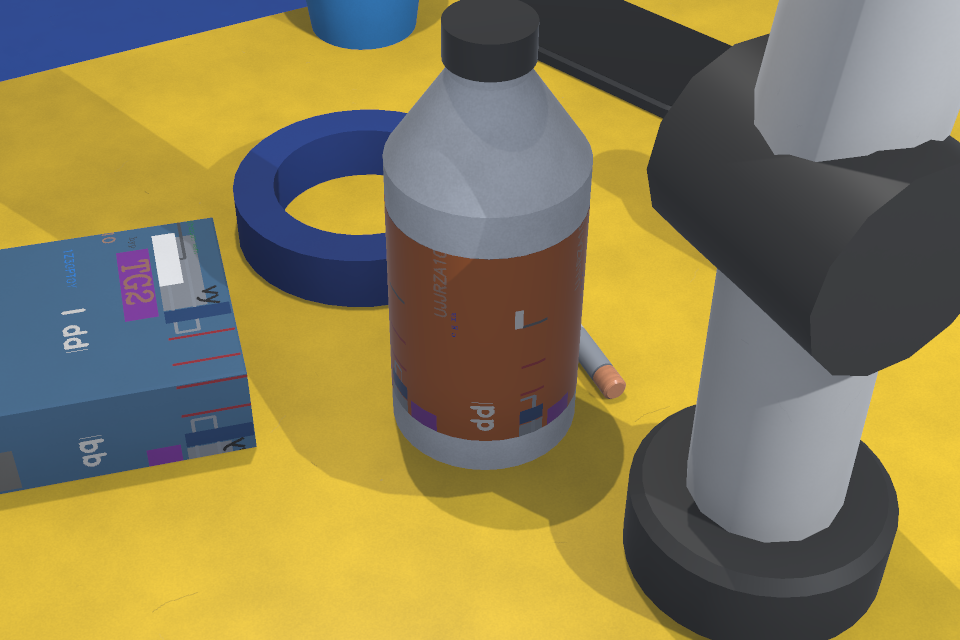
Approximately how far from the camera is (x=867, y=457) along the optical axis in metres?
0.476

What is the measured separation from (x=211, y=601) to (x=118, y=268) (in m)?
0.140

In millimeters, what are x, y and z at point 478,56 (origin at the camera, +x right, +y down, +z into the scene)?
(0, -79, 429)

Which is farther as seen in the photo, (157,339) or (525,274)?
(157,339)

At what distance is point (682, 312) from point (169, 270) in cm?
20.5

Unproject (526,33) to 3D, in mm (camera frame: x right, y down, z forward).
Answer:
(14, -86, 431)

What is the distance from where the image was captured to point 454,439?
1.673 ft

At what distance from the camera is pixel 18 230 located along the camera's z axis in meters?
0.621

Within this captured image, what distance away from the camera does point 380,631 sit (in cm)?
46.4

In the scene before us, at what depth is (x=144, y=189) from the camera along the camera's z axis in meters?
0.645

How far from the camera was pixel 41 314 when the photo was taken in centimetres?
52.2

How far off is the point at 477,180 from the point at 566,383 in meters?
0.101

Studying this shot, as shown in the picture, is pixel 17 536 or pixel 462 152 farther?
pixel 17 536

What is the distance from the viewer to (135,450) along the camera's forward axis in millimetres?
510

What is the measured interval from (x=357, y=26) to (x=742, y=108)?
0.383 metres

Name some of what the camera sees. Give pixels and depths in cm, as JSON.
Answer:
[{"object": "bottle", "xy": [486, 248], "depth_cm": 45.1}]

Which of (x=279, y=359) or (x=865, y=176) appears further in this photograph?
(x=279, y=359)

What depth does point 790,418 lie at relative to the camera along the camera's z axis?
1.354 ft
